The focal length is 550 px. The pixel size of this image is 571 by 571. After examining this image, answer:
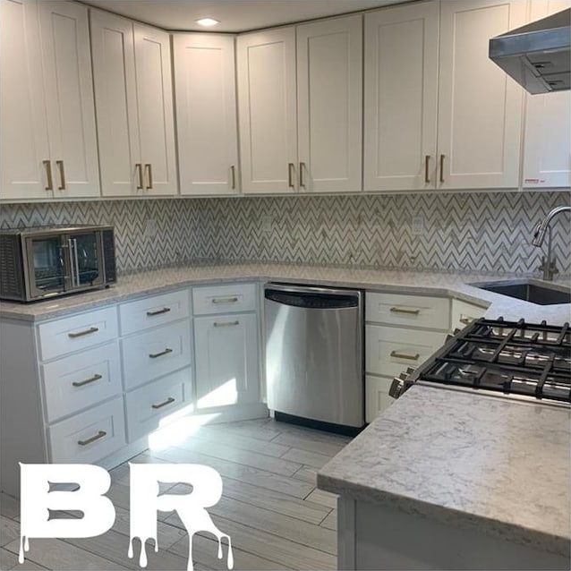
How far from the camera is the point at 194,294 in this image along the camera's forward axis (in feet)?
10.6

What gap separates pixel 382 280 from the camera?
3.00m

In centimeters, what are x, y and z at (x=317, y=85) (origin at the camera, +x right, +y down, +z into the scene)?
(18, -116, 319)

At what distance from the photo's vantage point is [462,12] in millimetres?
2764

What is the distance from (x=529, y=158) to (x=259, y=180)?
155cm

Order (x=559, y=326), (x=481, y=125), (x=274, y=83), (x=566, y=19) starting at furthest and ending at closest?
(x=274, y=83) → (x=481, y=125) → (x=559, y=326) → (x=566, y=19)

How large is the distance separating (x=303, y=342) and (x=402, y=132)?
1.29 meters

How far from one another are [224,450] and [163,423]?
39 centimetres

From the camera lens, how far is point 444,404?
49.9 inches

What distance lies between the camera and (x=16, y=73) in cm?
250

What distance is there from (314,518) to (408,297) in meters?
1.18

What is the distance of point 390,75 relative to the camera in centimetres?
300

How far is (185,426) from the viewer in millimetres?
3314

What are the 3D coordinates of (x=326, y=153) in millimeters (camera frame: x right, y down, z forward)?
(239, -774, 3234)

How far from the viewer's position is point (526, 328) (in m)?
1.83

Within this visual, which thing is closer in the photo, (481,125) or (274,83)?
(481,125)

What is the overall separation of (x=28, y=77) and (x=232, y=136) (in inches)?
49.6

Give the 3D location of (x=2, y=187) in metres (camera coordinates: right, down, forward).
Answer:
(-1.27, -0.44, 2.48)

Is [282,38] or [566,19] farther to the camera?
[282,38]

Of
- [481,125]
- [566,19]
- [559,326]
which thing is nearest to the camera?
[566,19]

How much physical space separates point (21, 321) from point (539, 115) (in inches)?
102

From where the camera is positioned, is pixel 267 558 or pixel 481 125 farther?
pixel 481 125

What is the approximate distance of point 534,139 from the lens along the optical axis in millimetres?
2695
